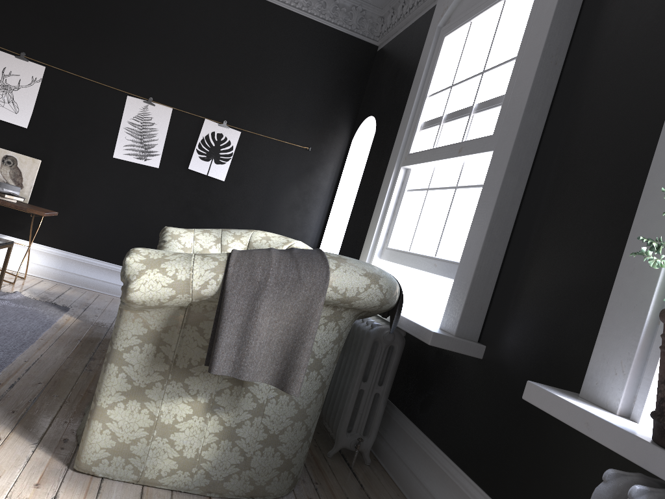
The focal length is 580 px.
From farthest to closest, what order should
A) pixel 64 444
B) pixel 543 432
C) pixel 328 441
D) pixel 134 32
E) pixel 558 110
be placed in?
pixel 134 32 > pixel 328 441 > pixel 558 110 > pixel 64 444 > pixel 543 432

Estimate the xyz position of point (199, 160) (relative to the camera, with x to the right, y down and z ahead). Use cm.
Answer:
(-144, -108, 621)

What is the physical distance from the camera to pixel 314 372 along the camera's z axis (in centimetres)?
256

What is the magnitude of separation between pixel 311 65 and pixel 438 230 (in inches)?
140

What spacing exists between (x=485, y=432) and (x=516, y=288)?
0.68 m

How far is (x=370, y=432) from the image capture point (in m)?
3.34

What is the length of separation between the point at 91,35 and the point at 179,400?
16.0 feet

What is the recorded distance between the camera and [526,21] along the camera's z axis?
3.19 metres

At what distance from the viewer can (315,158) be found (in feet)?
21.4

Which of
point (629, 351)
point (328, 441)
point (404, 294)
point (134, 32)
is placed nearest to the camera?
point (629, 351)

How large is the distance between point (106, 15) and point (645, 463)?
6172 millimetres

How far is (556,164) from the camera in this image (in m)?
2.69

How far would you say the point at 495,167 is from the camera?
2944 mm

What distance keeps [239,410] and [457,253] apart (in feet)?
5.17

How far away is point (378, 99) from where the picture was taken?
595cm

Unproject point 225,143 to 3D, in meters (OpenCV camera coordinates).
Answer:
(-1.16, -1.27, 6.26)

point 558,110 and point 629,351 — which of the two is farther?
point 558,110

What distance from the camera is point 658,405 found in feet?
4.86

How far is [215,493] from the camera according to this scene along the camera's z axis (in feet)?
7.95

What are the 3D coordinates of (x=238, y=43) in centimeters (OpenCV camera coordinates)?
(-102, -234, 621)

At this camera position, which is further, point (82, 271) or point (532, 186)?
point (82, 271)

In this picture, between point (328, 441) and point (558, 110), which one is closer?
point (558, 110)

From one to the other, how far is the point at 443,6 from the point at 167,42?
306 centimetres
